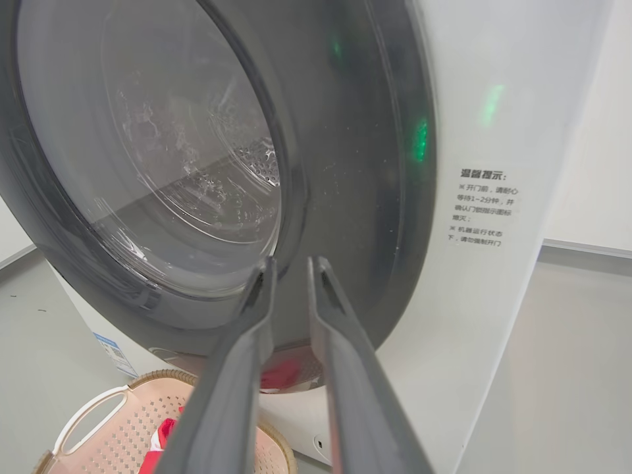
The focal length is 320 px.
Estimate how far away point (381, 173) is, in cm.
16.9
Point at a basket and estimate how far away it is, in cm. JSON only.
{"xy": [108, 453], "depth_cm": 40.4}
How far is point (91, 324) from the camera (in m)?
0.51
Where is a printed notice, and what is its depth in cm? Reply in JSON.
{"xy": [482, 212], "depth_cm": 15.9}
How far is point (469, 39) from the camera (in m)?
0.13
